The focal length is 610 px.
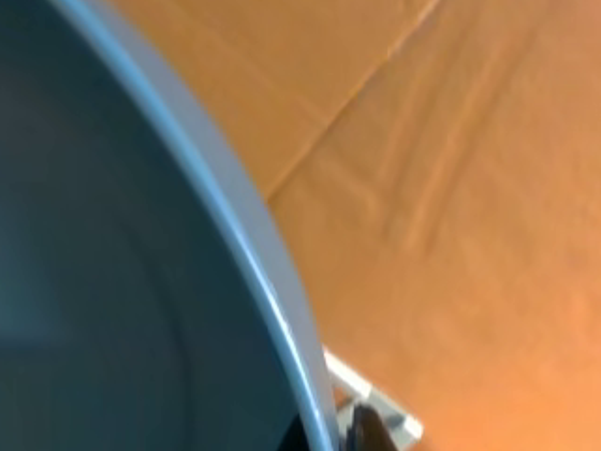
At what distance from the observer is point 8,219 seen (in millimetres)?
128

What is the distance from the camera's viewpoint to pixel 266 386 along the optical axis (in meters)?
0.113

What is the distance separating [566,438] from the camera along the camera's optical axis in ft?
1.529

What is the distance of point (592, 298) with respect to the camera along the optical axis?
39.8 centimetres

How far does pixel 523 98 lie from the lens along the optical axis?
353mm

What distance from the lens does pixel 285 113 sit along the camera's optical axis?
405mm

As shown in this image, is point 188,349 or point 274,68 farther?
point 274,68

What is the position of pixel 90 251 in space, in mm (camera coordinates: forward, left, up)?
(125, 42, -5)

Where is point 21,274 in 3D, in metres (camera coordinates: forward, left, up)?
(0.131, 0.059, -0.010)

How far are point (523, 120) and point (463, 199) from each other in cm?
6.3

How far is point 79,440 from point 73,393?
1.1 cm

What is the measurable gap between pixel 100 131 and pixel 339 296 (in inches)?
14.42

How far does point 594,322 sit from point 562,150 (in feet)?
0.422

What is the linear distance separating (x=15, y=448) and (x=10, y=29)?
93 mm

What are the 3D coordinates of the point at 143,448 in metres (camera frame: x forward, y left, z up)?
(0.132, 0.034, -0.048)

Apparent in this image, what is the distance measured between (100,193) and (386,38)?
27.9 cm

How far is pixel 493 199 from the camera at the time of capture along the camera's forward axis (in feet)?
1.272

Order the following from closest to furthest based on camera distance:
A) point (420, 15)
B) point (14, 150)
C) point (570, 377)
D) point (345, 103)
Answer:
point (14, 150) → point (420, 15) → point (345, 103) → point (570, 377)

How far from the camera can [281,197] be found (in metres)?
0.438

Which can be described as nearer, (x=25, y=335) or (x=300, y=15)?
(x=25, y=335)

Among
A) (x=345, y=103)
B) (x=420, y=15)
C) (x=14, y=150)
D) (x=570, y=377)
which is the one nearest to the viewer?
(x=14, y=150)

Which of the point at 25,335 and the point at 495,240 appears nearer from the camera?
the point at 25,335

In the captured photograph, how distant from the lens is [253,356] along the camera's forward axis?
0.374 feet
